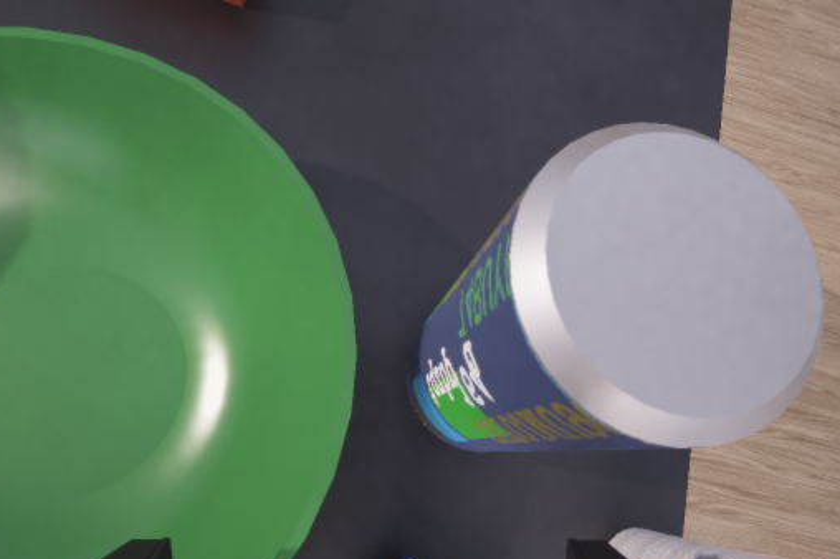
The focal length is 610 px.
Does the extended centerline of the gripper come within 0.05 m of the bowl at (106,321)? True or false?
false
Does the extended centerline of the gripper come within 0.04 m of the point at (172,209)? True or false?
false
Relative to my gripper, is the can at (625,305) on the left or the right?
right
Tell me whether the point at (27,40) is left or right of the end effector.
left
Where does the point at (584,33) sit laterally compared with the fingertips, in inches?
right by 3.2
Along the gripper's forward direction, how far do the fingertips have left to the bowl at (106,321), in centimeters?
8.5
